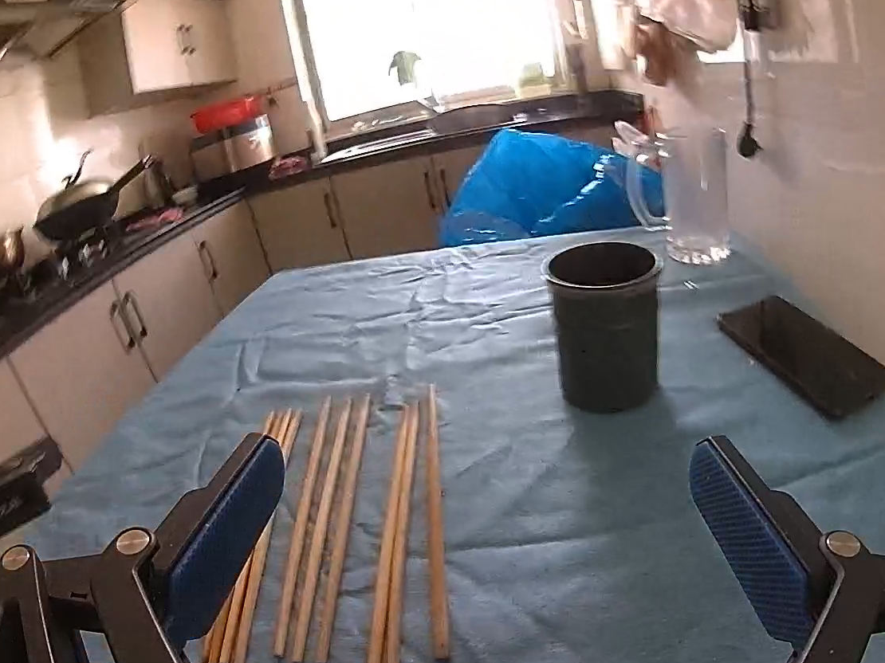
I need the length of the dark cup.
It's 4.8 inches long.
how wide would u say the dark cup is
About 2.7 inches across.
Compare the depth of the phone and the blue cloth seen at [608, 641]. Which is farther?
It's the phone.
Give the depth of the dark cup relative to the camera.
The depth is 11.8 inches.
